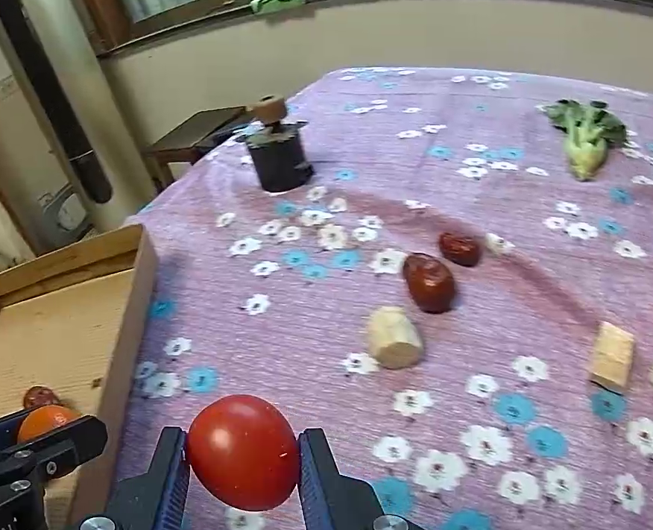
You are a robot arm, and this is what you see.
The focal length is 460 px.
> nearer the camera? pixel (389, 291) or pixel (281, 68)
pixel (389, 291)
> How far is it from pixel (505, 125) over to pixel (86, 159)? Give it in feet. A rough figure will do.
around 6 feet
> How far apart, point to point, are pixel (281, 68) and pixel (183, 13)? Give it in feet. A rough figure will do.
around 2 feet
> Depth reading at pixel (86, 159)? Give it in feet. A rough figure will do.
around 6 feet
> depth check: pixel (183, 13) vs pixel (524, 101), which is farther
pixel (183, 13)
> Depth of pixel (35, 65) from the viewer? Give it in feet. A rough figure will do.
around 5 feet
> Pixel (35, 65) from pixel (524, 101), distance? Give it in feet. A rough figure will do.
around 6 feet
